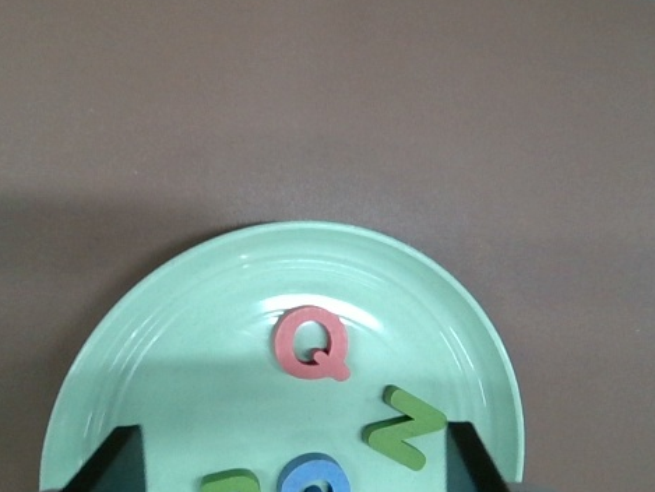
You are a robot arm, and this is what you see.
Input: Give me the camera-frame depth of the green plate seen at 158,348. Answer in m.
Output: 0.221 m
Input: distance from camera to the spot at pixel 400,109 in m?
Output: 0.254 m
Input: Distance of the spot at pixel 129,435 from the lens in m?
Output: 0.141 m
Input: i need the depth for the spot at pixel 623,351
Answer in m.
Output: 0.281 m
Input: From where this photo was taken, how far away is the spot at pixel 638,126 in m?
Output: 0.283 m
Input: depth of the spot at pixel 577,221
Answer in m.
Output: 0.275 m
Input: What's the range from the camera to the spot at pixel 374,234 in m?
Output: 0.228 m
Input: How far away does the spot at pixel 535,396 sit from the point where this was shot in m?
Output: 0.270 m
